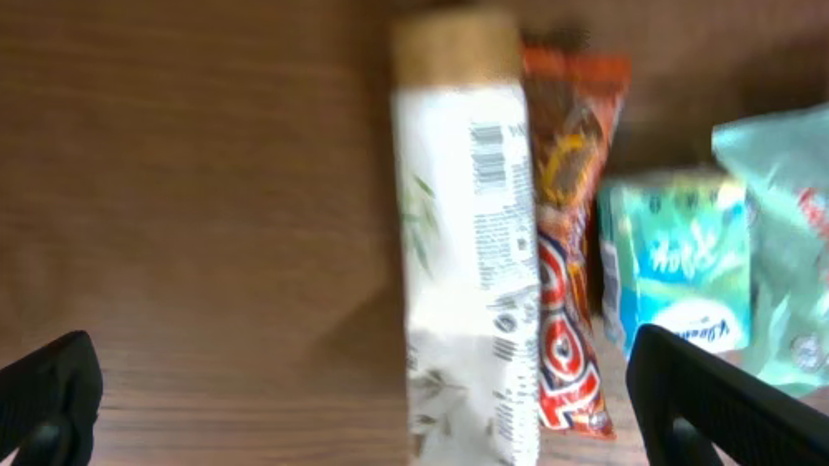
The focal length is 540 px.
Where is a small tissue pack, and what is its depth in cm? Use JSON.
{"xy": [672, 259], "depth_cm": 21.4}
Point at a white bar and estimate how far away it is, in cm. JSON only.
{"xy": [461, 251], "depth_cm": 19.8}
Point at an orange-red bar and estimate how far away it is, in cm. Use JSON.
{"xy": [566, 251], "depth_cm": 22.0}
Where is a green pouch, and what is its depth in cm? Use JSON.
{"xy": [814, 259], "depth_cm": 20.7}
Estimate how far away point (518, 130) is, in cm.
19.4
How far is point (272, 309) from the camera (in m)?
0.255
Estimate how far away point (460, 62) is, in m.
0.191
